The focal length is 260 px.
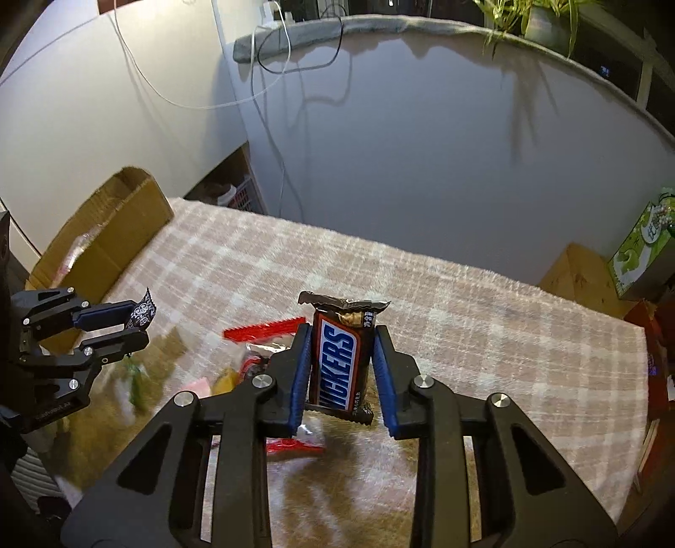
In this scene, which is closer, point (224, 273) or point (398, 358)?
point (398, 358)

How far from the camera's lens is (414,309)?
177 mm

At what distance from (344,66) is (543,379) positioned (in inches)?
23.71

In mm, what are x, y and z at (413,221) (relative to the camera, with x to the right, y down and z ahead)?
(203, -123, 688)

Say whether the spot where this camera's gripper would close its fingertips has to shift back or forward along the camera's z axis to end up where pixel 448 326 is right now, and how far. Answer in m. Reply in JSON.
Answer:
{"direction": "forward", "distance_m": 0.037}

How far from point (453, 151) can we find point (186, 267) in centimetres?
54.1

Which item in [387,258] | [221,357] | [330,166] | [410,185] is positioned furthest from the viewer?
[330,166]

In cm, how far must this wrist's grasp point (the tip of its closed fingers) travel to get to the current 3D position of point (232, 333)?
7.0

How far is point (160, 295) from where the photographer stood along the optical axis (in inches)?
8.06

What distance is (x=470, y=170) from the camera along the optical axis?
50.4 centimetres

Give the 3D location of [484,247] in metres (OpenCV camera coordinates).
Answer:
(0.406, -0.052, 0.643)

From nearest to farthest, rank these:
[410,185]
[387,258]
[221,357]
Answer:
[221,357]
[387,258]
[410,185]

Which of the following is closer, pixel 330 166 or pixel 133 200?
pixel 133 200

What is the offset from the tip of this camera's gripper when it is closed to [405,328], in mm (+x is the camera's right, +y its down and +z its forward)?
(44, 6, 40)

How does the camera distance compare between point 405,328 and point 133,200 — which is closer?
point 405,328

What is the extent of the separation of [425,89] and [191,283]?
0.521 metres

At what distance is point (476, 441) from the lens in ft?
0.200

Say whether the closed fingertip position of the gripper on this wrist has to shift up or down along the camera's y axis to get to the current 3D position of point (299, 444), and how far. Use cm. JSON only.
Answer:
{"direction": "down", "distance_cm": 6.2}

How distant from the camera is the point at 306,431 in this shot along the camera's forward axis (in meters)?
0.133

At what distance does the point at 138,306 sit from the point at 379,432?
187 millimetres

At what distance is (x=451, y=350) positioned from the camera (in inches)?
6.10

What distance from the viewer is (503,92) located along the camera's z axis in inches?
13.34

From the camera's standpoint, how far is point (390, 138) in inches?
20.95

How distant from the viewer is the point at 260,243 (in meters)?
0.231

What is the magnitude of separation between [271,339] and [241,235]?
0.129 m

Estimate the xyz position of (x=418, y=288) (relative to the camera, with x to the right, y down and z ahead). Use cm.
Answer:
(5.9, 1.7, 18.7)

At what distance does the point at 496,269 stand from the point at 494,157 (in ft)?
1.195
